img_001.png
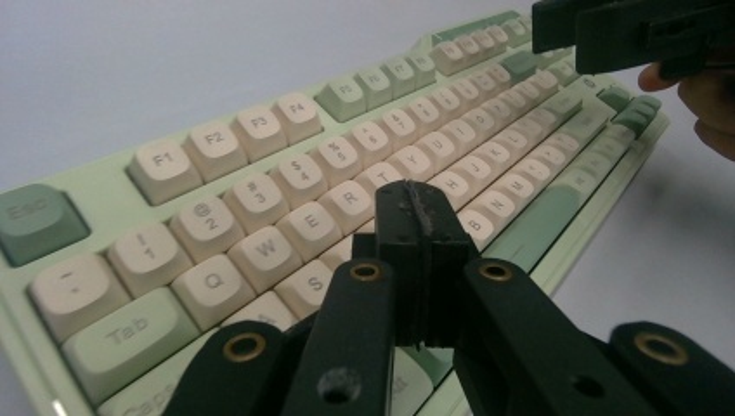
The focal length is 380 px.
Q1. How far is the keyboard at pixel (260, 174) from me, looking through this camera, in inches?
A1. around 5.3 inches

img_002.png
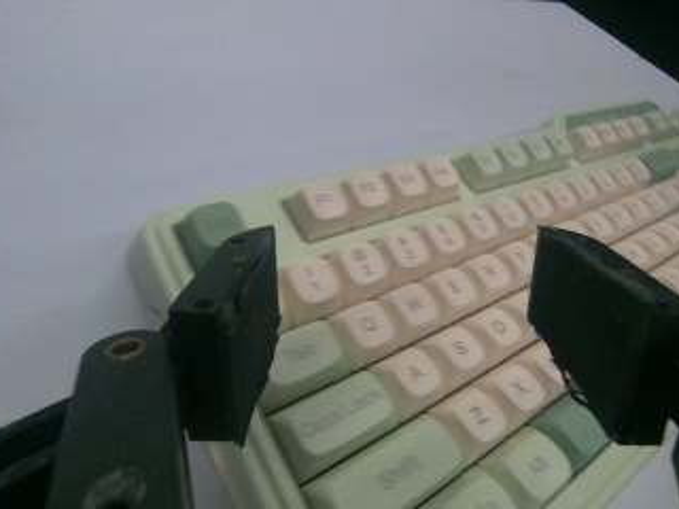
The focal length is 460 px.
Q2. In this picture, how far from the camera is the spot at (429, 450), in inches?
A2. around 4.6 inches

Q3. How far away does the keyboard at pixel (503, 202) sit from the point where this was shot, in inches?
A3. around 7.4 inches

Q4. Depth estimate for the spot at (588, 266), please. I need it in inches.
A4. around 3.2 inches

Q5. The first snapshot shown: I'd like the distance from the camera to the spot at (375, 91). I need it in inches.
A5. around 7.1 inches

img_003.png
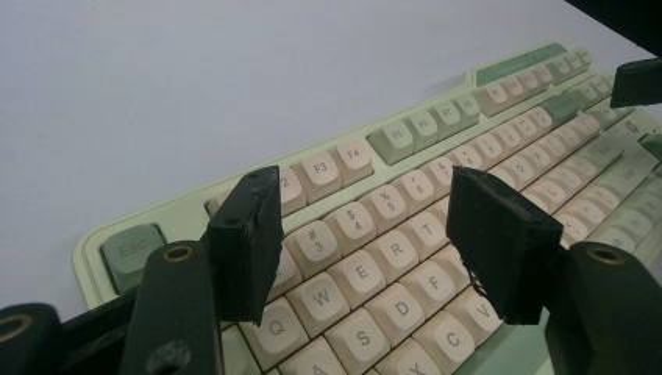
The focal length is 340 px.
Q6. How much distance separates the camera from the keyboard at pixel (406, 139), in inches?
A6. around 6.6 inches

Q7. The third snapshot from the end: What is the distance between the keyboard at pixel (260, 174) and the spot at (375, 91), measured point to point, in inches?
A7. around 3.0 inches

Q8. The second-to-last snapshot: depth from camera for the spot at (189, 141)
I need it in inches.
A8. around 8.6 inches

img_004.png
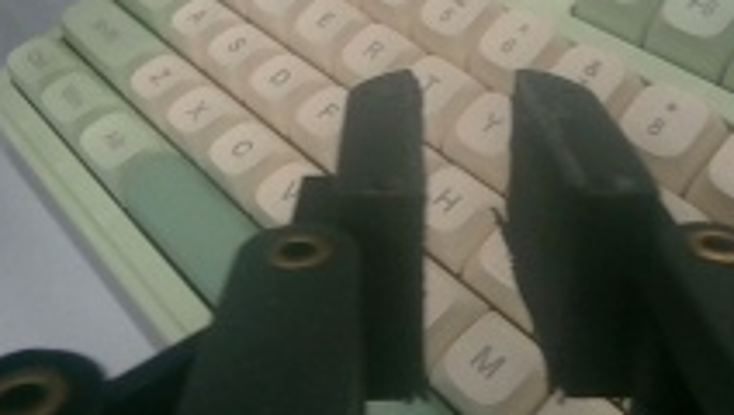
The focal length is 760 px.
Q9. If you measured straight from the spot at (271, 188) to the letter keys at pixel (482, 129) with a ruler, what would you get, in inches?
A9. around 1.8 inches

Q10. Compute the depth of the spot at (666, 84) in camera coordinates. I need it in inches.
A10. around 5.6 inches

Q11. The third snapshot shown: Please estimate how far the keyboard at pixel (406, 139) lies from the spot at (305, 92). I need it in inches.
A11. around 3.7 inches

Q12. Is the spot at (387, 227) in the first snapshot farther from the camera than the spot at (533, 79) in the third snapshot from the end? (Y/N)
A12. N

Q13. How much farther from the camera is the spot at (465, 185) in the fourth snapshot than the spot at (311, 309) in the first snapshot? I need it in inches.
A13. 1.5 inches

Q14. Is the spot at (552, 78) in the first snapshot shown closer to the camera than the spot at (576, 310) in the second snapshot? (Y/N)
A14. N

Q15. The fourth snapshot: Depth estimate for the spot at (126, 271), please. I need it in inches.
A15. around 6.8 inches

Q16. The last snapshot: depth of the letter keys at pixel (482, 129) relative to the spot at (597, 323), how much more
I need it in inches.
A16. around 2.9 inches

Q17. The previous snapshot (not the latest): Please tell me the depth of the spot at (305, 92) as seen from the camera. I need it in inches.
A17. around 9.1 inches

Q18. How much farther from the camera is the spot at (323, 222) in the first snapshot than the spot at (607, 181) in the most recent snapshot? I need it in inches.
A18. 2.1 inches

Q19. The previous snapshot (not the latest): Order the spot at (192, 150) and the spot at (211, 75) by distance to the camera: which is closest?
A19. the spot at (192, 150)

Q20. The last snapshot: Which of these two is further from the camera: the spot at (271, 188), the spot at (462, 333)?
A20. the spot at (271, 188)

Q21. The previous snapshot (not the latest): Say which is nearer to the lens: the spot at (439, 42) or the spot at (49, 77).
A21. the spot at (49, 77)

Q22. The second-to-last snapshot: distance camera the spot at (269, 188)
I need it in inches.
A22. around 3.4 inches

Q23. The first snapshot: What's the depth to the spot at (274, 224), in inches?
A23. around 5.1 inches

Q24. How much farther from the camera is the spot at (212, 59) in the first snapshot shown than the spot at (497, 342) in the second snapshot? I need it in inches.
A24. 3.3 inches

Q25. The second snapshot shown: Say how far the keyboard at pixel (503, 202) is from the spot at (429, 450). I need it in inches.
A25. around 4.3 inches

